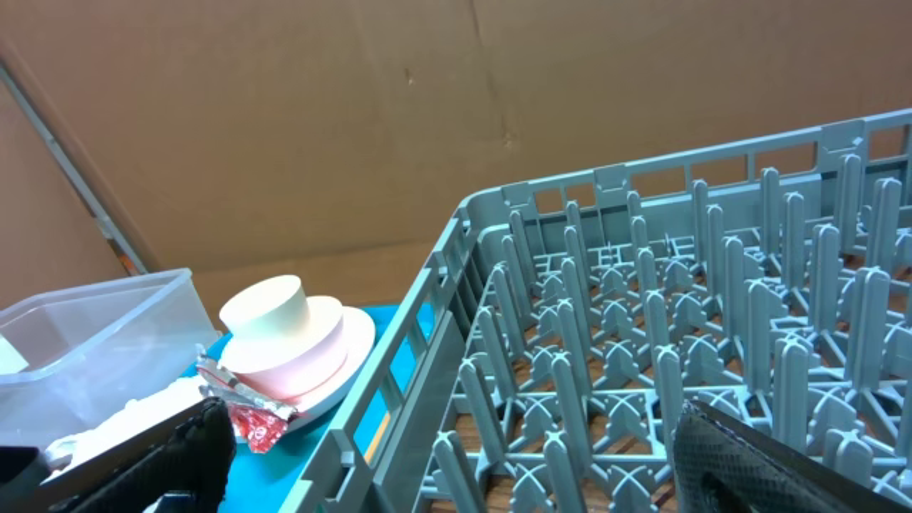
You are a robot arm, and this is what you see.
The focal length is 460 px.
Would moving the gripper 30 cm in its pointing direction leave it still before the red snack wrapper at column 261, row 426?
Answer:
nope
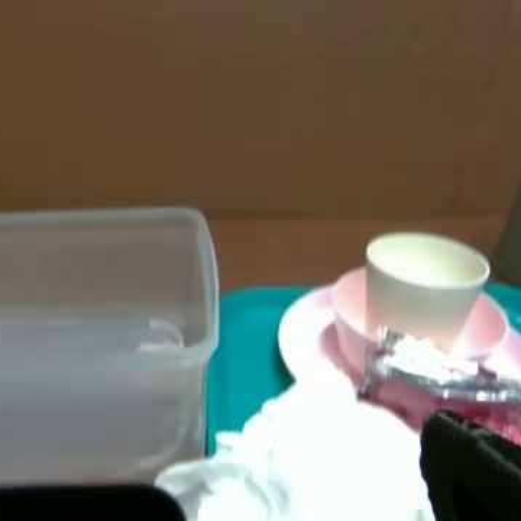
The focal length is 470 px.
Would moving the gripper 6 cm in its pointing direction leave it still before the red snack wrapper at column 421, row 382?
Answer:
yep
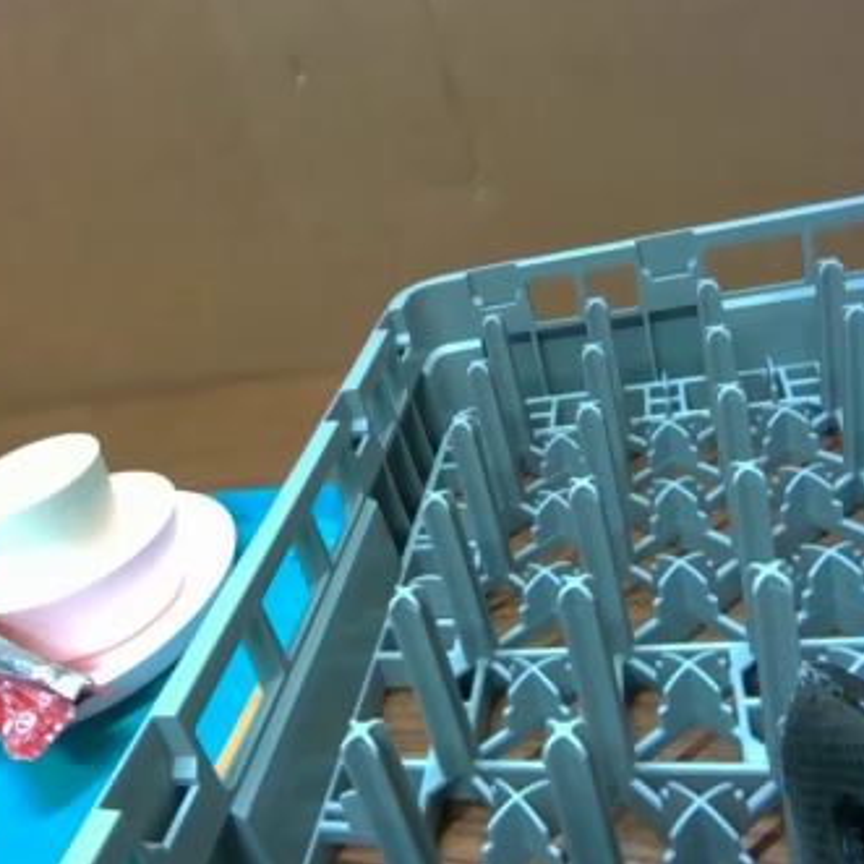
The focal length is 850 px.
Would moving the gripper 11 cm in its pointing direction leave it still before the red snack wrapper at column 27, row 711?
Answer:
yep
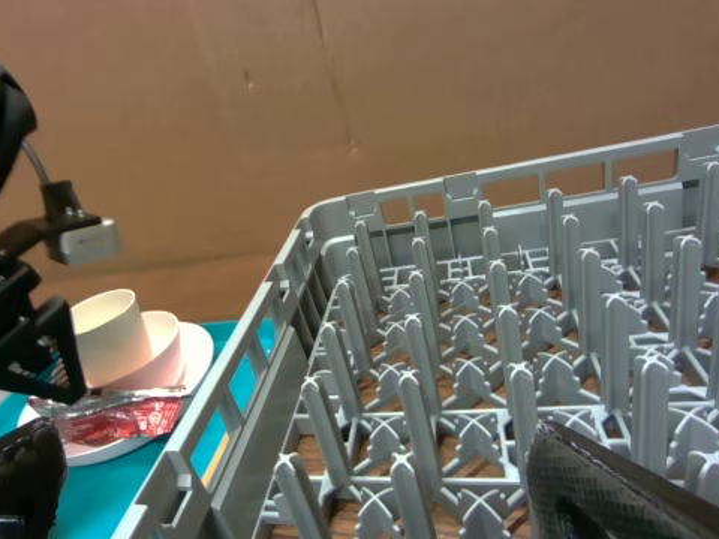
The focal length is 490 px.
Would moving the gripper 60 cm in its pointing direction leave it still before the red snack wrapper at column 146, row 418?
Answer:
nope
